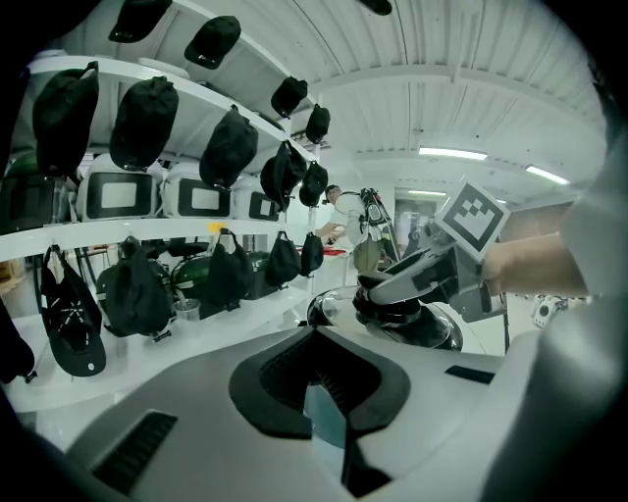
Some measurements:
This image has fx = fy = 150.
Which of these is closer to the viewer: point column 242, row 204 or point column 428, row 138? Comparing how far point column 242, row 204 and point column 428, row 138 are from the camera, the nearer is point column 242, row 204.
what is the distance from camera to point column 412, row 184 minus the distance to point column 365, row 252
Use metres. Point column 412, row 184 is farther from the camera than point column 365, row 252 by 2.62 metres.
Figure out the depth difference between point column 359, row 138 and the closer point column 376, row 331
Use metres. From the camera, point column 359, row 138 is more distant than point column 376, row 331 by 2.33 metres.
